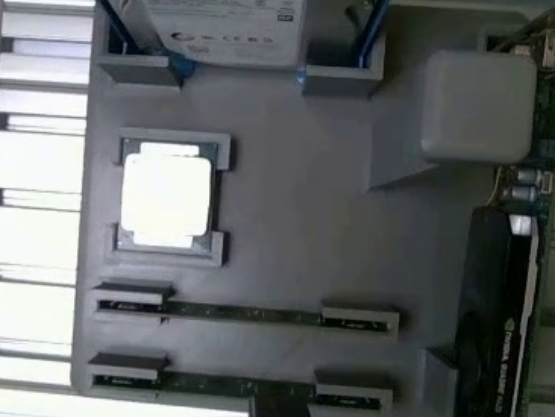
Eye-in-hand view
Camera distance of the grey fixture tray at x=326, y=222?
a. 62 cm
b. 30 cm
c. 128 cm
b

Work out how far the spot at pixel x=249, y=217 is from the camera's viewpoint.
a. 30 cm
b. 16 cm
a

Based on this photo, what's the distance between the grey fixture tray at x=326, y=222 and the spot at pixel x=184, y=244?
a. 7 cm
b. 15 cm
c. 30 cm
a

